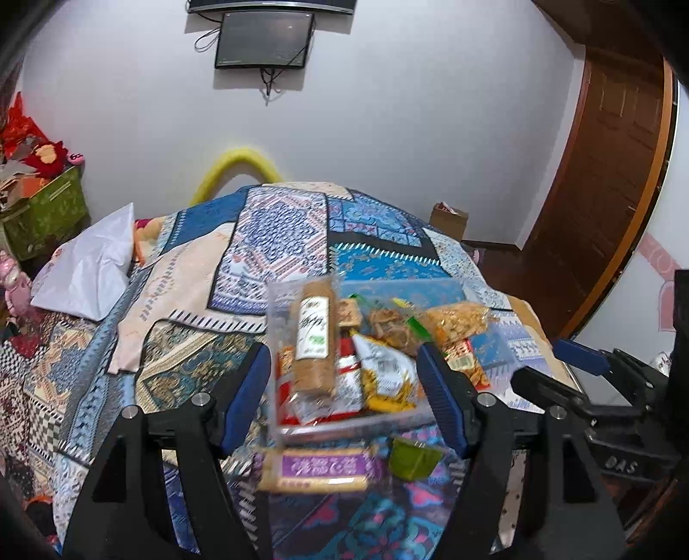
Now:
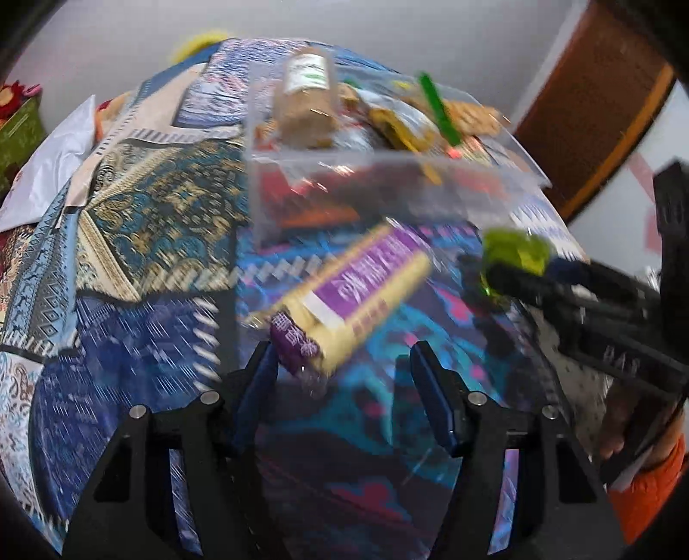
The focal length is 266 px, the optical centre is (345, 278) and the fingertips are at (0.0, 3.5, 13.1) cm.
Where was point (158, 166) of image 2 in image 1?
[198, 351]
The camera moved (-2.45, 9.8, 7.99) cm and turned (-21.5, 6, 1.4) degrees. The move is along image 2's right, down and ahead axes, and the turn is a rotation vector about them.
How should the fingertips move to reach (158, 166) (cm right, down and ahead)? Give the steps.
Match in image 1: (198, 351)
Lens distortion: too large to triangulate
Estimated depth: about 19.4 cm
Right of the camera: about -18.2 cm
Down from the camera: about -10.9 cm
Offset = (right, down, depth) - fingertips = (-18.2, -10.9, 19.4) - (0.0, 3.5, 13.1) = (-18.2, -14.4, 6.3) cm
Would closing now pinch that exact spot? no
